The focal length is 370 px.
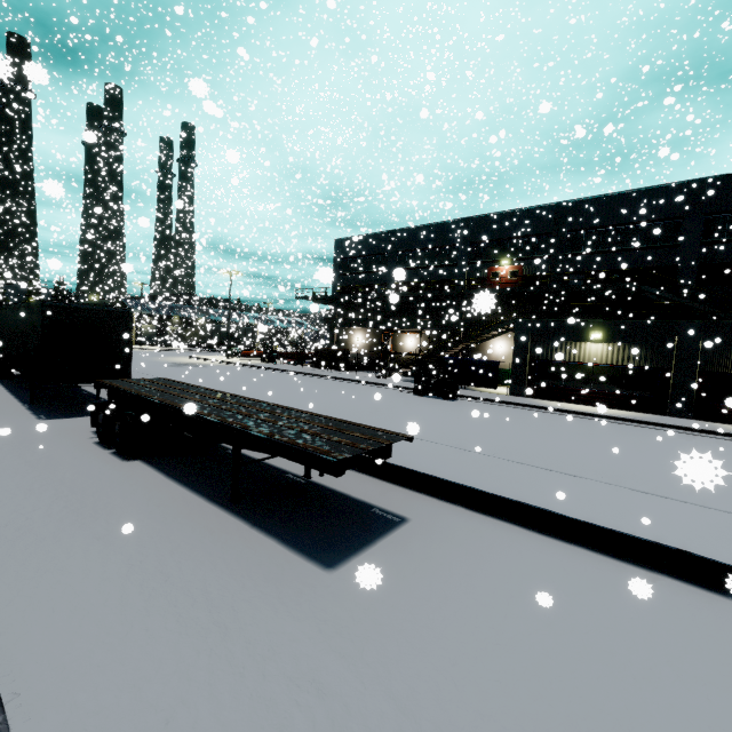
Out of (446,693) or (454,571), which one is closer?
(446,693)

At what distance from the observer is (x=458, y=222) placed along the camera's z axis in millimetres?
34500

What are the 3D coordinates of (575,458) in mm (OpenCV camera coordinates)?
(6317, 2771, 11016)

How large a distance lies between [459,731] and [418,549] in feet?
9.13

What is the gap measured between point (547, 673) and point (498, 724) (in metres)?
0.90

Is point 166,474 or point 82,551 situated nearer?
point 82,551

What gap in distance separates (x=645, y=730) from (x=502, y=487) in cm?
437

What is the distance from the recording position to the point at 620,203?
26.8 meters

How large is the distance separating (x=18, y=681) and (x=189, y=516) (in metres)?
3.52

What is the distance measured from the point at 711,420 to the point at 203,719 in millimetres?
23903

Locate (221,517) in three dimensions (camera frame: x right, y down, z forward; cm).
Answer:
(-257, 270, 651)

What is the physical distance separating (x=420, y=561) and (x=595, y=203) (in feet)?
104

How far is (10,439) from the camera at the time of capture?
9.81 m

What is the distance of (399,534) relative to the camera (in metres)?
6.31

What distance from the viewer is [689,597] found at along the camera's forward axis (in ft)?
16.7

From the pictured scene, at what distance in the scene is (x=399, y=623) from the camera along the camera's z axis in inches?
169

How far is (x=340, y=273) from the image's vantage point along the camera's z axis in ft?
143

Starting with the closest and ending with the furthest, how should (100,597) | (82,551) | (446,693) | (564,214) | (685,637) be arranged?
(446,693), (100,597), (685,637), (82,551), (564,214)

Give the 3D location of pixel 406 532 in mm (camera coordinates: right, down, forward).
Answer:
(710, 2911, 6402)

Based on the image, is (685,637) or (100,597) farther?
(685,637)

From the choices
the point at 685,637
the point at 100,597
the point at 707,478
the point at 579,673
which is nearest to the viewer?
the point at 707,478

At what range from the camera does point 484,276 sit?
33.0 metres

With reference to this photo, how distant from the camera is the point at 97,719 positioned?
274 centimetres
